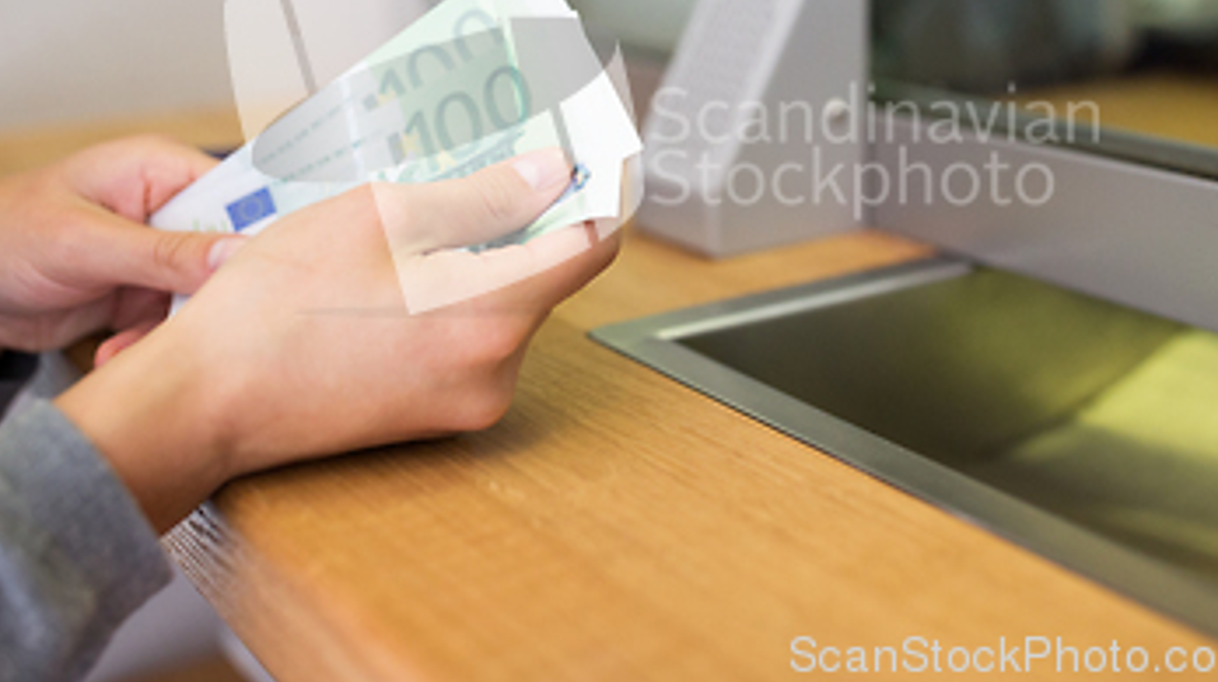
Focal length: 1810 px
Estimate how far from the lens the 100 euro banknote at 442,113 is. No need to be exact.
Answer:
Depth: 20 inches.
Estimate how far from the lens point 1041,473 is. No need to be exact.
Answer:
Depth: 25 inches.
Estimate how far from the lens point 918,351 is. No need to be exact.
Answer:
Depth: 25 inches.
